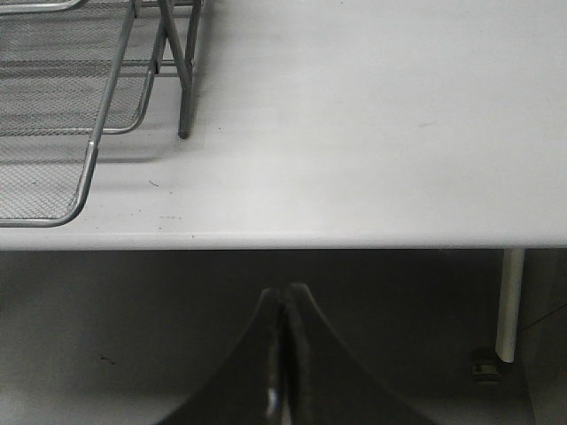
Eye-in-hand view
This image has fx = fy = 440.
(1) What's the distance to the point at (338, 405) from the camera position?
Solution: Roughly 6.4 cm
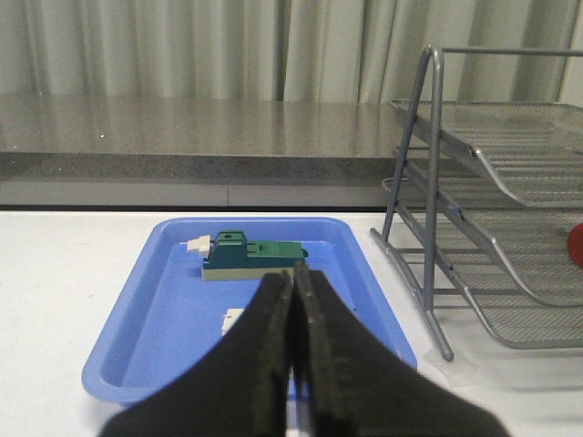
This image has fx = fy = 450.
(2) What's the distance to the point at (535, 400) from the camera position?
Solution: Roughly 36.9 cm
